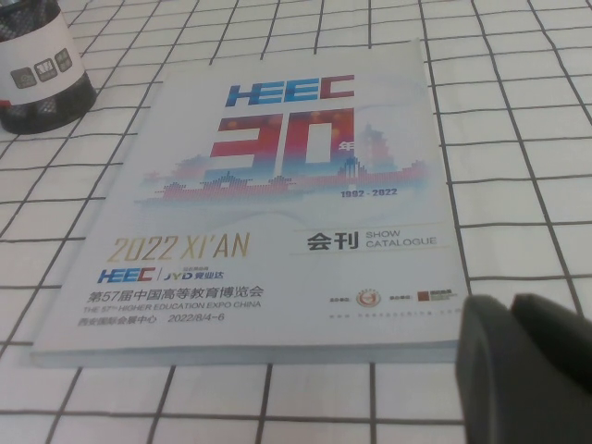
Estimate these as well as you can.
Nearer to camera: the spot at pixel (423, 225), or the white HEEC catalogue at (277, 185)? The spot at pixel (423, 225).
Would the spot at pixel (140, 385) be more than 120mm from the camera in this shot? Yes.
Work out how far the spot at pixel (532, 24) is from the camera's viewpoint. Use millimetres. 488mm.
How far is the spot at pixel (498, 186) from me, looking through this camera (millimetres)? 340mm.
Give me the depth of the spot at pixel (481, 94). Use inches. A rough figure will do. 16in.
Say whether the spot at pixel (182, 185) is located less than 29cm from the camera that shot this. No.
